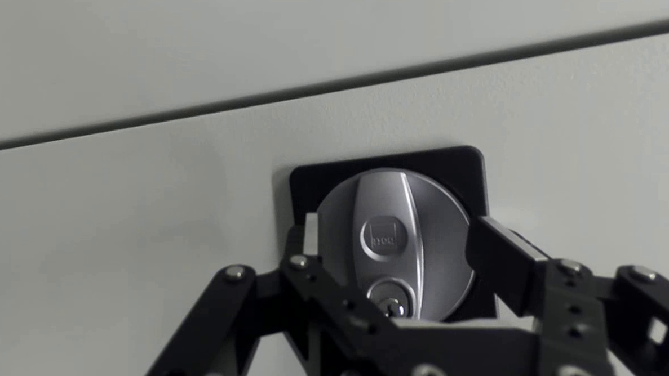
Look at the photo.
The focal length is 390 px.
is the door at (135, 238) behind the black plate at (433, 159) depth-wise
True or false? Answer: True
is the disc at (444, 227) behind pixel (326, 301) depth-wise
True or false? Answer: True
Out of pixel (114, 112) and the knob at (397, 244), which is closer in? Reply in plain English. Answer: From the camera's viewpoint, the closer of pixel (114, 112) and the knob at (397, 244) is the knob at (397, 244).
Which is farther away in this picture, pixel (485, 229) or pixel (191, 210)? Reply in plain English. Answer: Seen from the camera, of pixel (485, 229) and pixel (191, 210) the further one is pixel (191, 210).
Under 10 centimetres from the camera, pixel (652, 216)? True or false? Answer: False
which one closer to camera, the ridge at (382, 271) or pixel (149, 179)? Reply in plain English. Answer: Weighing the ridge at (382, 271) against pixel (149, 179) for camera distance, the nearer is the ridge at (382, 271).
